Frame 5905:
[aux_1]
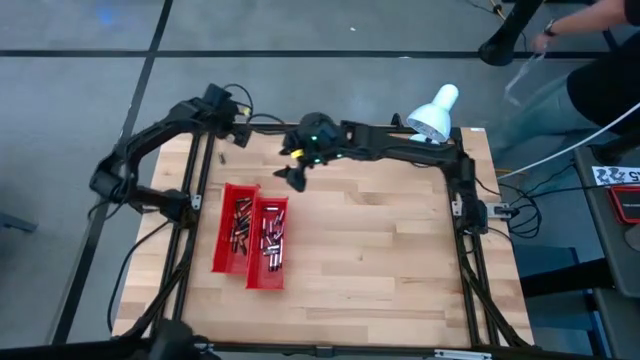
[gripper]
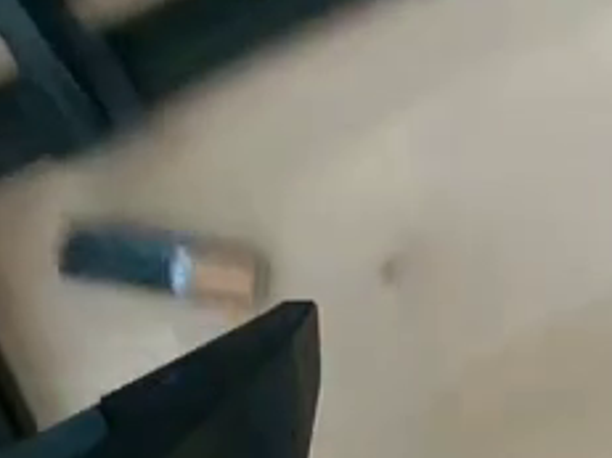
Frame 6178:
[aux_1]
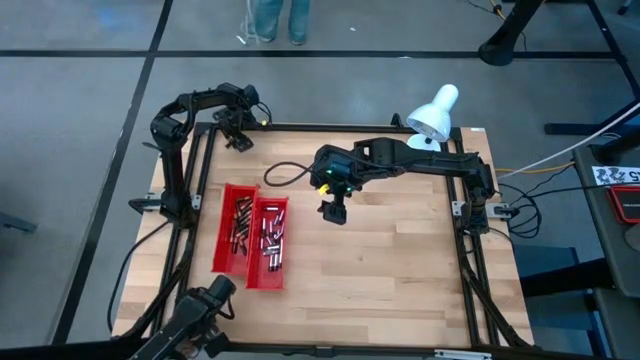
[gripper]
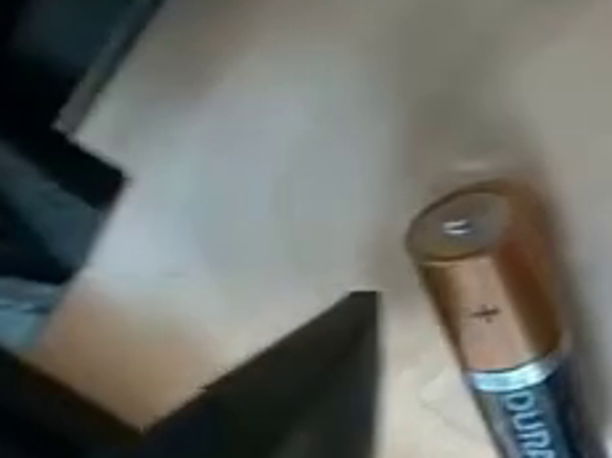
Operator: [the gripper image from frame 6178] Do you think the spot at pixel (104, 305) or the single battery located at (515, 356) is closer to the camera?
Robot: The single battery located at (515, 356)
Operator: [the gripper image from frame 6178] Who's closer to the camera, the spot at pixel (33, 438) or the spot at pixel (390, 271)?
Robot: The spot at pixel (390, 271)
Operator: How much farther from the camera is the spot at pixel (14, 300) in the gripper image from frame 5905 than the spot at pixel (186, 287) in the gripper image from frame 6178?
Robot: 12.8 centimeters
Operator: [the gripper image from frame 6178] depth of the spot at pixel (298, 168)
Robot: 9.5 centimeters
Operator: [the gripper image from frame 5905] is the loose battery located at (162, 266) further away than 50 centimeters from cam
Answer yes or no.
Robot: No
